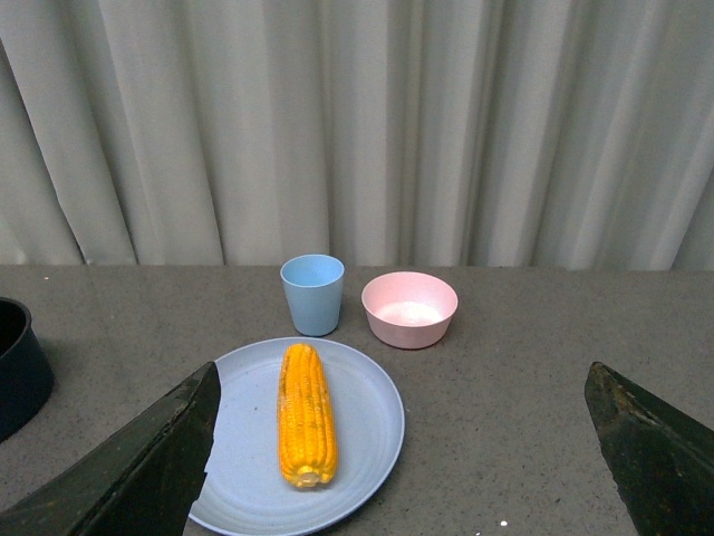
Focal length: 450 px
Operator: Moving your eyes upward from the bottom of the picture, which do you hit first: the corn or the cup?
Robot: The corn
Operator: Plotting raw top-origin pixel (x, y) centers on a standard y-up chart, which point sits nearer the chart's bottom, the corn or the cup?
Robot: The cup
